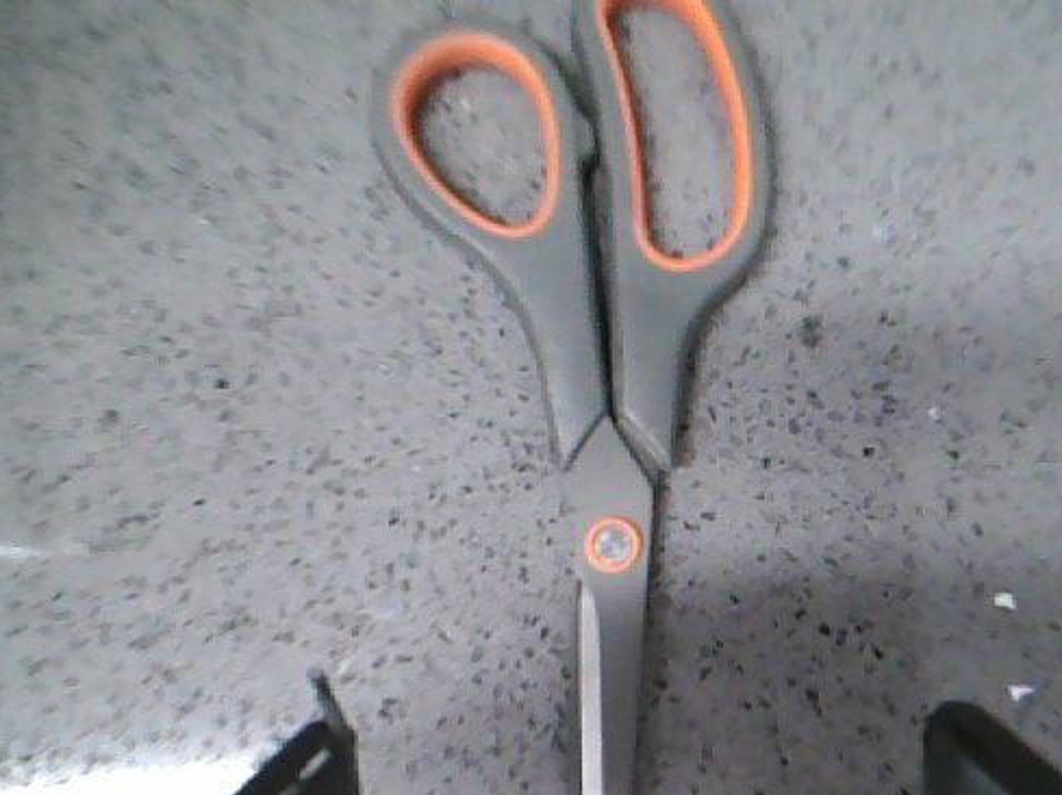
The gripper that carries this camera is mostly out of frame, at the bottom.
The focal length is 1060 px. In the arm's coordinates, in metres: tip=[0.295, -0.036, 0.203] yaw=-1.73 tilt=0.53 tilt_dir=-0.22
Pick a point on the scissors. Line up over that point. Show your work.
Scissors: pixel (615, 359)
Going straight down, the gripper lands at: (631, 743)
Gap right in the image ≈ -0.002 m
Gap up in the image ≈ 0.073 m
Image right, in the arm's axes = (cos(yaw), sin(yaw)) = (cos(-1.73), sin(-1.73)) = (-0.159, -0.987)
Image up, in the arm's axes = (-sin(yaw), cos(yaw)) = (0.987, -0.159)
Move = gap right × image right + gap up × image up = -0.002 × (-0.159, -0.987) + 0.073 × (0.987, -0.159) = (0.072, -0.010) m
Goal = tip + move = (0.295, -0.036) + (0.072, -0.010) = (0.367, -0.046) m
Length of the move = √(0.072² + (-0.010)²) = 0.073 m
Lined up already (within 0.02 m)? 0.073 ≥ 0.02, so no
